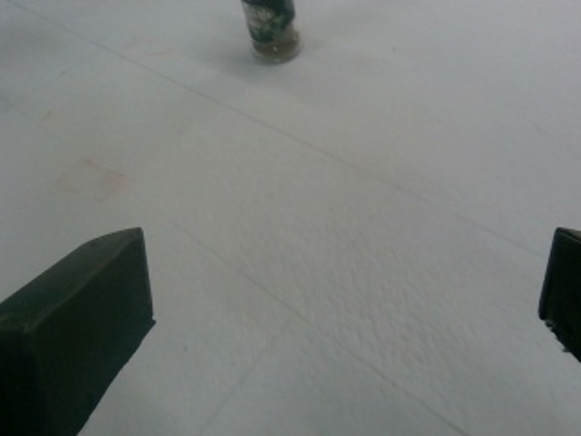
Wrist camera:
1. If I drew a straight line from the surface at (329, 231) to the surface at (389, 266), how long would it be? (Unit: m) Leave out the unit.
0.037
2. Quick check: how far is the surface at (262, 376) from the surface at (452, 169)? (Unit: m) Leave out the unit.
0.154
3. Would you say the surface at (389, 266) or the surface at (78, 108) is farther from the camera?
surface at (78, 108)
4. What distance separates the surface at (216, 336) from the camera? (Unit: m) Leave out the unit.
0.192
